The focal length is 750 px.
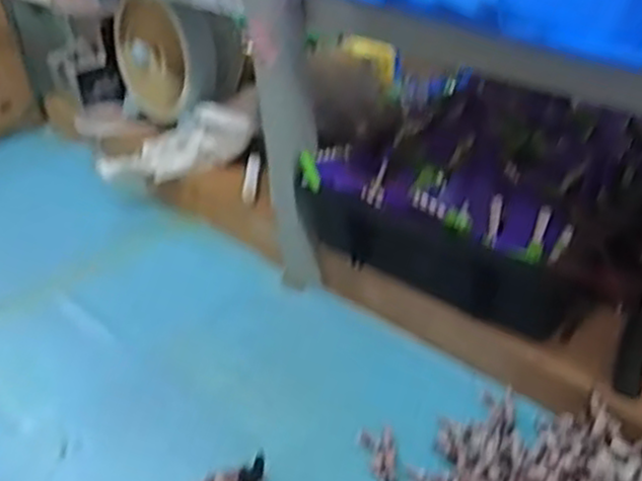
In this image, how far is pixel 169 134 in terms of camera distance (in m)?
1.089

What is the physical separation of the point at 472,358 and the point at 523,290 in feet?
0.341

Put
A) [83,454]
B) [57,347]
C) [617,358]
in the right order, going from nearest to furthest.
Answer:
[617,358], [83,454], [57,347]

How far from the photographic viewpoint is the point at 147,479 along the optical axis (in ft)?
2.242

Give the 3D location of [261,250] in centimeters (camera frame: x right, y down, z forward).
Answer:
(-7.2, 1.0, 93.8)

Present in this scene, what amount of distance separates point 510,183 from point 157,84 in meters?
0.610

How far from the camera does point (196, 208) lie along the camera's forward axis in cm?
102.5

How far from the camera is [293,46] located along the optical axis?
0.737 m

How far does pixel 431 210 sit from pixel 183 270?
14.60 inches

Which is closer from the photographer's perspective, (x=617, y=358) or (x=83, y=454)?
(x=617, y=358)

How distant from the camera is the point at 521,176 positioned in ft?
2.336

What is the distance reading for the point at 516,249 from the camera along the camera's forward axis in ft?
2.163

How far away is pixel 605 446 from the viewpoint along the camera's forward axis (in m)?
0.587

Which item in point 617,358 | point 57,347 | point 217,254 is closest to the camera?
point 617,358

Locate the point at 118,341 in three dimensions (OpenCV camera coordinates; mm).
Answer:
(-217, 107, 849)

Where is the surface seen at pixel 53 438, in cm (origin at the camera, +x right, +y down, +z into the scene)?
(-24.5, 18.1, 73.9)

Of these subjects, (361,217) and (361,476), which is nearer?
(361,476)

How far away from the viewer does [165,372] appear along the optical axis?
2.610 feet

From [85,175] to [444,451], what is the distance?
77.7cm

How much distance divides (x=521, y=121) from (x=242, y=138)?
0.396m

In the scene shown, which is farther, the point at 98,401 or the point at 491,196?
the point at 98,401

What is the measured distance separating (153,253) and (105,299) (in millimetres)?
91

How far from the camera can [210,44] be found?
41.24 inches
